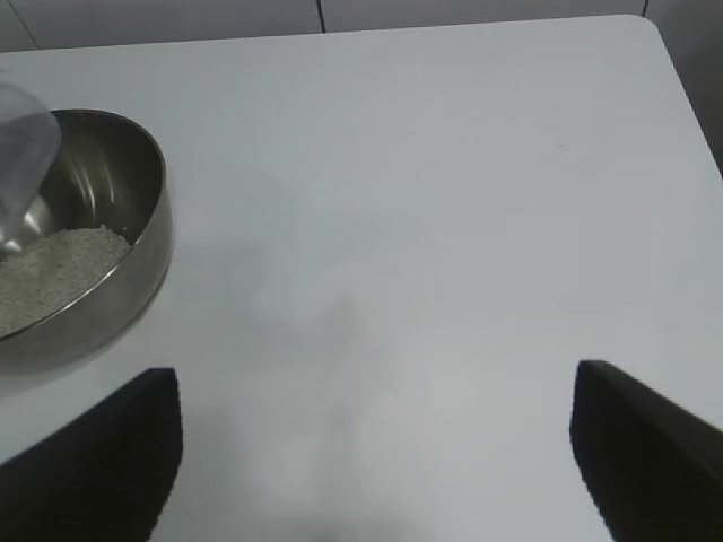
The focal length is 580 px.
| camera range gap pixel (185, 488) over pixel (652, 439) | 24 centimetres |
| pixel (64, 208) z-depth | 46 centimetres |
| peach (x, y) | Not visible |
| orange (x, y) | Not found |
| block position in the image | No block visible |
